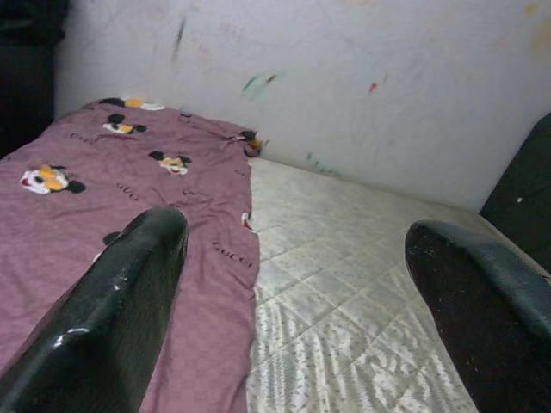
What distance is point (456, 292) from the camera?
0.078 meters

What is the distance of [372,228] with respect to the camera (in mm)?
1114

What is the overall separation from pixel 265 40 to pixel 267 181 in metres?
0.483

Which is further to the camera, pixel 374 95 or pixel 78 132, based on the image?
pixel 374 95

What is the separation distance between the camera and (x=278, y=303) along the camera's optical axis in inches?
26.83

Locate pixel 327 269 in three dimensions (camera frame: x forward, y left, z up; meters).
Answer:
(0.831, -0.113, -0.149)

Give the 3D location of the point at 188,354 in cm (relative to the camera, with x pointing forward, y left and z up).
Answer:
(49.9, 13.0, -21.0)

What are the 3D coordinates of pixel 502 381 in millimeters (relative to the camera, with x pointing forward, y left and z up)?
(65, -41, -33)

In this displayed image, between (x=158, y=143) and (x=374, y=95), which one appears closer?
(x=158, y=143)

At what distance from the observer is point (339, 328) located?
673mm

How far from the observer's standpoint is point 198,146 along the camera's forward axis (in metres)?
1.150

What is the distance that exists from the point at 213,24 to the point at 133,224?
1.244m

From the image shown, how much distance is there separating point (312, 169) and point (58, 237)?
0.972 m

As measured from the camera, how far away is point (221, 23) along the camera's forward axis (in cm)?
115.5

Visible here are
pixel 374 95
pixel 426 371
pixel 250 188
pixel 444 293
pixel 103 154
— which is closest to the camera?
pixel 444 293

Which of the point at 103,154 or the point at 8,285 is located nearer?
the point at 8,285

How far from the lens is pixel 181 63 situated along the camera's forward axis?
1195mm

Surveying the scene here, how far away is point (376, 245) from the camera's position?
40.16 inches

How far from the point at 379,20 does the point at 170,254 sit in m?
1.332

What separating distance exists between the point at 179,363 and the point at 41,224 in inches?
15.41

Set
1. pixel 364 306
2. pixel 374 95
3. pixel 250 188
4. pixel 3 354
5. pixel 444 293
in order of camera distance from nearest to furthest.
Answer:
pixel 444 293
pixel 3 354
pixel 364 306
pixel 250 188
pixel 374 95

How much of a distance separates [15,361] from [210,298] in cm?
57.9

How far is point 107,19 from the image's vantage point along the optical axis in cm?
111.4
